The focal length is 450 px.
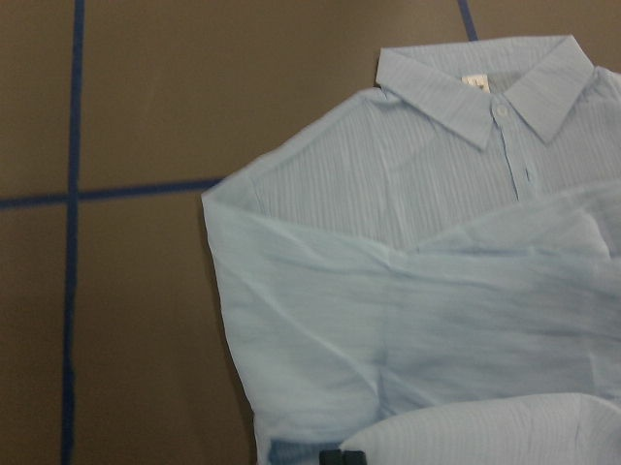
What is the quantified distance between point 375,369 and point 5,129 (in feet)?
1.303

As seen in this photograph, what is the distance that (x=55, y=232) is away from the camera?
15.27 inches

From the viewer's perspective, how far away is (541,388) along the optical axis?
36.3 cm

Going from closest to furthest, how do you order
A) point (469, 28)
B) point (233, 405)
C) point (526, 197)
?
point (233, 405) → point (526, 197) → point (469, 28)

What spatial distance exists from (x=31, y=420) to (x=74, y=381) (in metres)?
0.040

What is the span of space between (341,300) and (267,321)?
6.3cm

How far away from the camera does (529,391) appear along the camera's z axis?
1.186 ft

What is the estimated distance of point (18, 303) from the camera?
36.9 cm

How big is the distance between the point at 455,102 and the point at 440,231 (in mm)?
134

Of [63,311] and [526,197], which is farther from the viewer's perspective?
[526,197]

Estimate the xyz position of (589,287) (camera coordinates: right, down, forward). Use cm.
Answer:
(24.1, 4.5, 39.0)

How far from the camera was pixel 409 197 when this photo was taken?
403mm

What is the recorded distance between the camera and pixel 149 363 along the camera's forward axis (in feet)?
1.175

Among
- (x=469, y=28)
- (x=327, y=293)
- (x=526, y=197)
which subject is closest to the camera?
(x=327, y=293)

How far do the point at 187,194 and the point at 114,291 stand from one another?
0.102 m

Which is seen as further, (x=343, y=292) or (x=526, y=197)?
(x=526, y=197)

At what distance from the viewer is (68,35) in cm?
45.0

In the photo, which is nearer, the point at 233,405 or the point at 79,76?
the point at 233,405

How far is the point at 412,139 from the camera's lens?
0.423 m

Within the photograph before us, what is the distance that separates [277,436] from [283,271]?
0.128m

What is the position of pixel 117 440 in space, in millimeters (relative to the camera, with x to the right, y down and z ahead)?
(-146, 155, 340)

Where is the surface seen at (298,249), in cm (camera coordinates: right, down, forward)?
(-1.1, 1.2, 38.8)

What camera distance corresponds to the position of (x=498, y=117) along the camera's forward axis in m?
0.431
